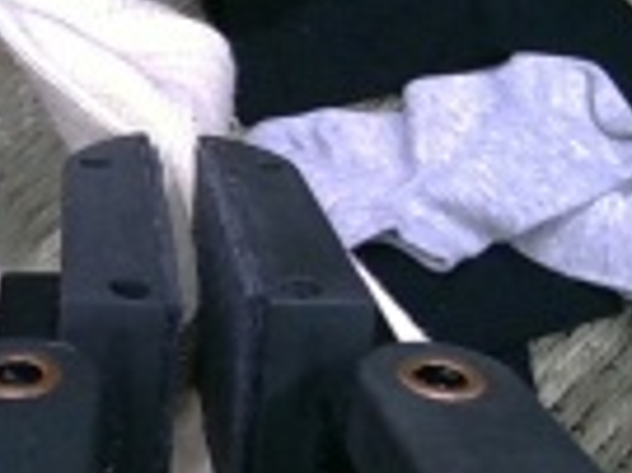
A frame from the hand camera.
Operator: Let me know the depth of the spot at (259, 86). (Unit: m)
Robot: The depth is 0.391 metres.
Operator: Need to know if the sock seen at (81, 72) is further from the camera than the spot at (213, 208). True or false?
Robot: True
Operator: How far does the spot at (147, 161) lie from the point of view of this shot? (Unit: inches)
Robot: The camera is 4.5 inches from the spot at (147, 161).
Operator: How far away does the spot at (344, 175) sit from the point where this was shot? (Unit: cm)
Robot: I'd estimate 36.5 centimetres.
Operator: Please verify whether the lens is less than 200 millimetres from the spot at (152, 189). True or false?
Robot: True
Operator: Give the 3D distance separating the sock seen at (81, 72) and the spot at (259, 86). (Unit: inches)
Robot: Roughly 10.2 inches in a straight line.
